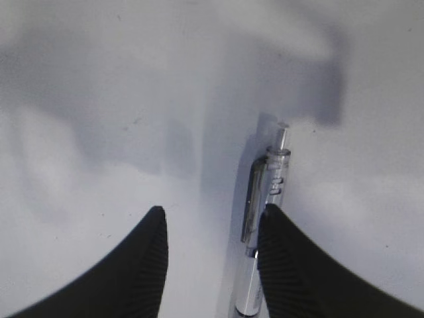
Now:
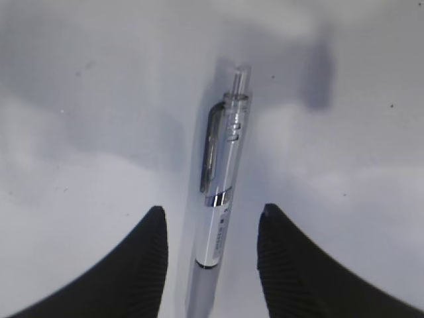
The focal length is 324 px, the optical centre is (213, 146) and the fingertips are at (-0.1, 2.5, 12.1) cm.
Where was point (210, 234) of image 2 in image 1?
[251, 285]
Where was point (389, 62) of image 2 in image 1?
out of view
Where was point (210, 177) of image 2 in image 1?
[251, 228]
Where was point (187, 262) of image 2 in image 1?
[227, 307]
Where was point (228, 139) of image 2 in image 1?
[270, 193]
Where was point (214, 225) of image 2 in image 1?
[255, 276]
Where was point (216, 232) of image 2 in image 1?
[257, 283]
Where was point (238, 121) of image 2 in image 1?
[281, 176]
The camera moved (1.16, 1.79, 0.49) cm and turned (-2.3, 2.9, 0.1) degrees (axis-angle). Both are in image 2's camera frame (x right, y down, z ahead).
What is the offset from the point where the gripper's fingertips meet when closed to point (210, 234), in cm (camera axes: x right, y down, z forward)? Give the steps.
In image 1: (251, 285)
Lens distortion: small
Without the rotation = (251, 285) rotated by (2.3, -2.9, -0.1) degrees = (234, 269)
Disparity in y = 269 − 234 = 35 px
Pixels from centre = 269 − 146 = 123 px
Depth = (focal length × move down − pixels from centre × move ahead) / disparity = (324 × 1.79 − 123 × 0.49) / 35 = (579.96 − 60.27) / 35 = 519.69 / 35 = 14.8 cm
Right of the camera = (x − centre x) × depth / focal length = (210 − 213) × 14.8 / 324 = -0.1 cm
Down from the camera = (y − centre y) × depth / focal length = (234 − 146) × 14.8 / 324 = 4.0 cm
From the fingertips = (right, down, depth) − fingertips = (-0.1, 4.0, 14.8) − (-0.1, 2.5, 12.1) = (0.0, 1.5, 2.7) cm
Between the fingers? no
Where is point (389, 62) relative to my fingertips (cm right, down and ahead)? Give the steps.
In image 1: out of view, so can't triangulate
Depth by eye ≈ 13.6 cm
Right of the camera = (x − centre x) × depth / focal length = (389 − 213) × 13.6 / 324 = 7.4 cm
Down from the camera = (y − centre y) × depth / focal length = (62 − 146) × 13.6 / 324 = -3.5 cm
From the fingertips = (right, down, depth) − fingertips = (7.4, -3.5, 13.6) − (-0.1, 2.5, 12.1) = (7.5, -6.0, 1.5) cm
Between the fingers? no
